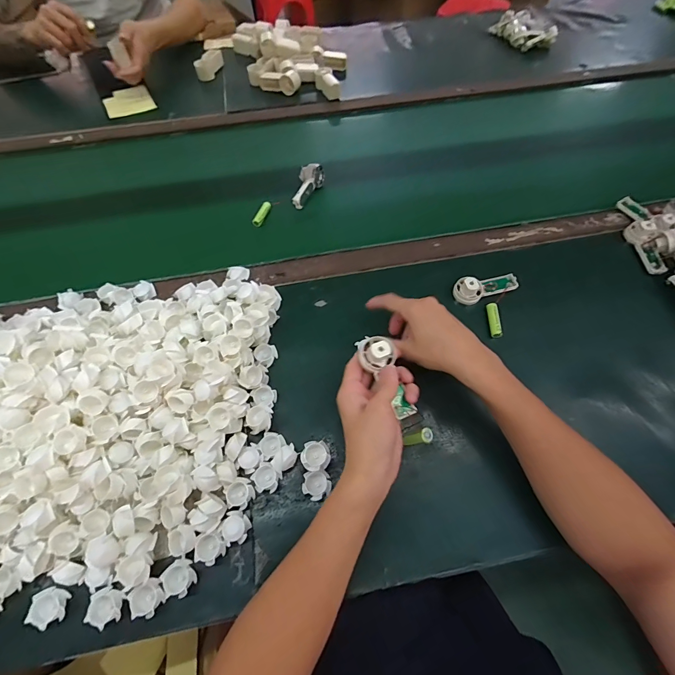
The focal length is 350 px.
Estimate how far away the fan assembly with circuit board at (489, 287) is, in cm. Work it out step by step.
Endpoints: (453, 297), (515, 275)
Real span ≈ 9.4 cm
Span in the image = sqrt((515 - 453)^2 + (297 - 275)^2) = 66 px
Depth = focal length * real span / span in the image = 350 * 9.4 / 66 = 49.8 cm
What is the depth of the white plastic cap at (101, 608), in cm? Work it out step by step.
Endpoints: (111, 586), (98, 630)
Real span ≈ 4.5 cm
Span in the image = sqrt((111 - 98)^2 + (630 - 586)^2) = 46 px
Depth = focal length * real span / span in the image = 350 * 4.5 / 46 = 34.2 cm
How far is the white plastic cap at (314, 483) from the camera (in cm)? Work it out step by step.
Endpoints: (317, 470), (317, 501)
Real span ≈ 3.5 cm
Span in the image = 501 - 470 = 31 px
Depth = focal length * real span / span in the image = 350 * 3.5 / 31 = 39.5 cm
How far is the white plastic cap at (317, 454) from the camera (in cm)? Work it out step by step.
Endpoints: (299, 455), (330, 455)
Real span ≈ 3.6 cm
Span in the image = 330 - 299 = 31 px
Depth = focal length * real span / span in the image = 350 * 3.6 / 31 = 40.6 cm
